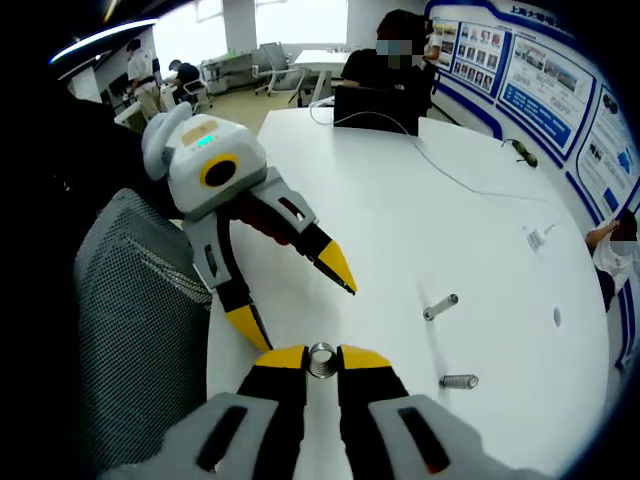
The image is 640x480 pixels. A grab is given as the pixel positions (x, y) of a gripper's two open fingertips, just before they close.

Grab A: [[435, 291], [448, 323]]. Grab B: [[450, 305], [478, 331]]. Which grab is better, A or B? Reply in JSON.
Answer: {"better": "A", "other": "finger_hits_object"}

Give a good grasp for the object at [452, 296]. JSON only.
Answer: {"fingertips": [[425, 292], [453, 321]]}

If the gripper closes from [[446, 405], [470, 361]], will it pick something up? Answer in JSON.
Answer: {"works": true}

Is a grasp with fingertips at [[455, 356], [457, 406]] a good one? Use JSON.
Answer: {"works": true}

